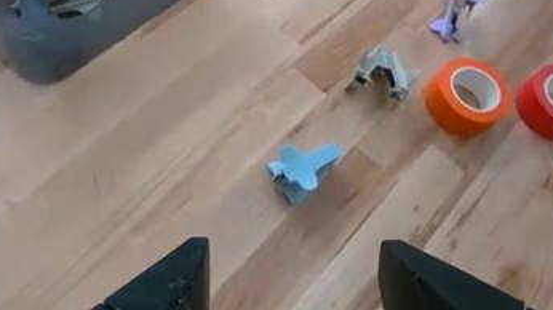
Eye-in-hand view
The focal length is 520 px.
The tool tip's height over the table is 9 inches.
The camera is 13 inches above the table.
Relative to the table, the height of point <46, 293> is 0 inches.
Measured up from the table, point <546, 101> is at 1 inch.
